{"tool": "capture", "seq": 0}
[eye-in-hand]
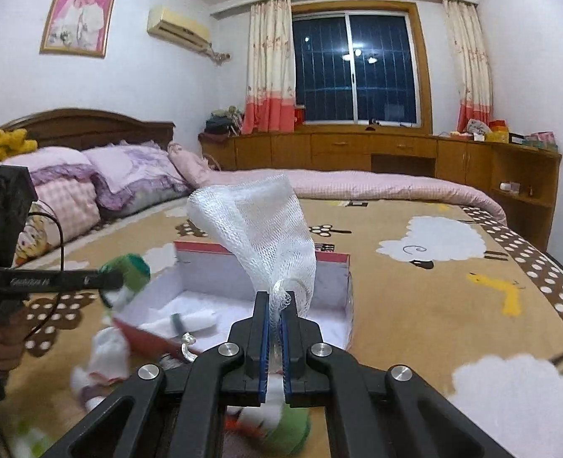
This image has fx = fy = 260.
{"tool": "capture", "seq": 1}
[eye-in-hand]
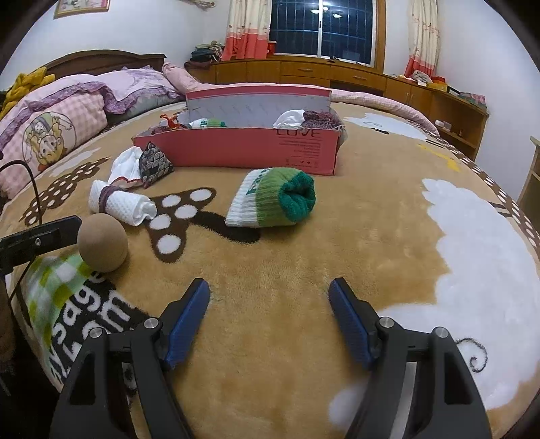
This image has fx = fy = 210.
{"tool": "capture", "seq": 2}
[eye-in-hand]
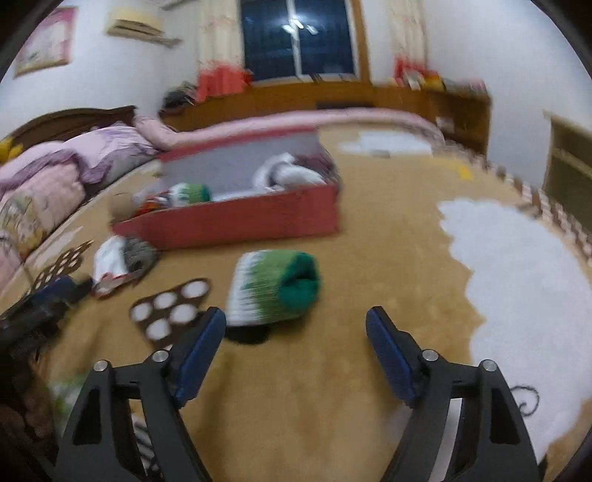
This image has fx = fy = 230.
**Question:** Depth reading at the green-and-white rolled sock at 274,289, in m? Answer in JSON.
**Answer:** {"estimate_m": 0.12}

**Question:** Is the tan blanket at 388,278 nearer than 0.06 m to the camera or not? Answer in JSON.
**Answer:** {"estimate": false}

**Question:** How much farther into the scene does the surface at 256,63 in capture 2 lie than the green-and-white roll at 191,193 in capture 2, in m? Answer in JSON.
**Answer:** {"estimate_m": 1.76}

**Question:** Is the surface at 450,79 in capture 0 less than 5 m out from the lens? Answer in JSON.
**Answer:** {"estimate": true}

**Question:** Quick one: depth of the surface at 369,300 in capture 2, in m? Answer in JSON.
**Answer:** {"estimate_m": 0.14}

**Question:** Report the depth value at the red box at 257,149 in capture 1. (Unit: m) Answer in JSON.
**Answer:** {"estimate_m": 0.21}

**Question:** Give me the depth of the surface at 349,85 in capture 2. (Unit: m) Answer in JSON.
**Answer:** {"estimate_m": 1.74}

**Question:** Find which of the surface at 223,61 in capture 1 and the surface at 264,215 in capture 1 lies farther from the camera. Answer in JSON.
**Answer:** {"estimate": "surface at 223,61 in capture 1"}

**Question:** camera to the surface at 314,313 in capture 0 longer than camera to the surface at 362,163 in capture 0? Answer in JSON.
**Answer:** {"estimate": false}

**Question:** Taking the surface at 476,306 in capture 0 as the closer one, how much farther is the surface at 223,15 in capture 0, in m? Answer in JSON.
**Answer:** {"estimate_m": 2.05}

